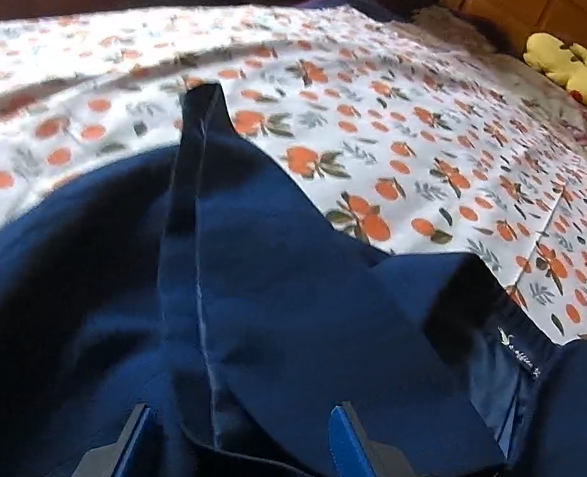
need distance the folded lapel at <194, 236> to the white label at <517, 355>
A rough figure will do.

8 inches

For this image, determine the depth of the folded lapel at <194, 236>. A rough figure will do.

7 inches

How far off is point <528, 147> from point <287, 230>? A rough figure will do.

23 inches

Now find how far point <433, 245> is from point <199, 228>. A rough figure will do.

7 inches

